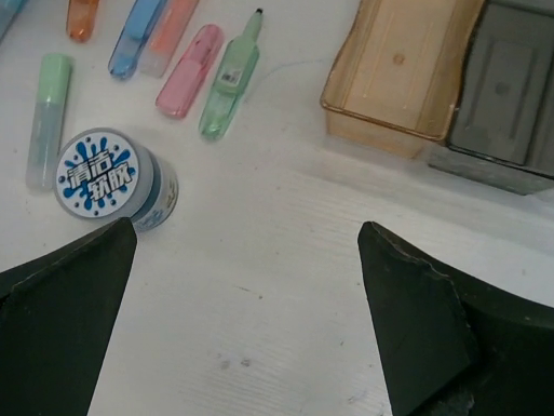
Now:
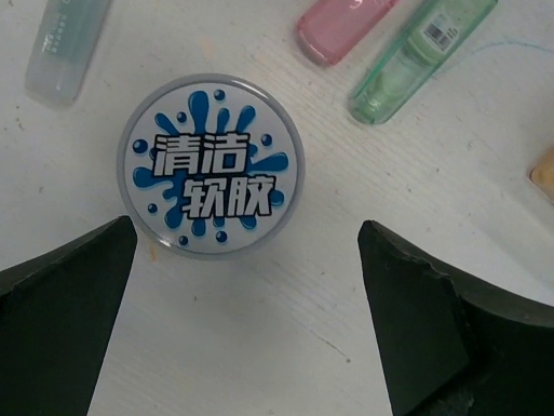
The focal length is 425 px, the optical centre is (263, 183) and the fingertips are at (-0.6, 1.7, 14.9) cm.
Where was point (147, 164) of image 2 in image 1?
[67, 185]
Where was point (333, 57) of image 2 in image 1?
[181, 112]
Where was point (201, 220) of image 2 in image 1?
[101, 199]
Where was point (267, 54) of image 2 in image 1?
[148, 126]
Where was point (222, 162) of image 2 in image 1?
[100, 168]
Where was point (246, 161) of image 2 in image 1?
[111, 161]
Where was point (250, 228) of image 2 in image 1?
[124, 191]
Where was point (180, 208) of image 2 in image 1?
[89, 198]
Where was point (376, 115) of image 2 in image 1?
[216, 132]
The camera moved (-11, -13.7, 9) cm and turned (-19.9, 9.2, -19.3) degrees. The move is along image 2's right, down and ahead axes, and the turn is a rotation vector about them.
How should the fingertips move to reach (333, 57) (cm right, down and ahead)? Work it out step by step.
Same point in image 1: (181, 112)
Lens distortion: small
Without the rotation = (181, 112) rotated by (19.9, -9.2, 19.3) degrees = (152, -103)
Parallax in x = 152 - 333 = -181 px
Pixels from centre = 152 - 263 = -111 px
Depth = (focal length * move right - pixels from centre * move ahead) / parallax = (425 * (-11) - (-111) * 9) / (-181) = (-4675 - (-999)) / (-181) = -3676 / (-181) = 20.3 cm
Right of the camera = (x - centre x) * depth / focal length = (333 - 263) * 20.3 / 425 = 3.3 cm
Down from the camera = (y - centre y) * depth / focal length = (57 - 183) * 20.3 / 425 = -6.0 cm
Offset = (right, down, depth) - fingertips = (3.3, -6.0, 20.3) - (-0.6, 1.7, 14.9) = (3.9, -7.7, 5.4) cm
Between the fingers? no
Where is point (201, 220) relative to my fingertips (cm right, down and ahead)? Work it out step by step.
Same point in image 1: (101, 199)
Lens distortion: small
Without the rotation = (101, 199) rotated by (19.9, -9.2, 19.3) degrees = (33, -34)
Parallax in y = -34 - 220 = -254 px
Pixels from centre = -34 - 183 = -217 px
Depth = (focal length * move down - pixels from centre * move ahead) / parallax = (425 * (-13.7) - (-217) * 9) / (-254) = (-5822.5 - (-1953)) / (-254) = -3869.5 / (-254) = 15.2 cm
Right of the camera = (x - centre x) * depth / focal length = (201 - 263) * 15.2 / 425 = -2.2 cm
Down from the camera = (y - centre y) * depth / focal length = (220 - 183) * 15.2 / 425 = 1.3 cm
Offset = (right, down, depth) - fingertips = (-2.2, 1.3, 15.2) - (-0.6, 1.7, 14.9) = (-1.6, -0.4, 0.3) cm
Between the fingers? yes
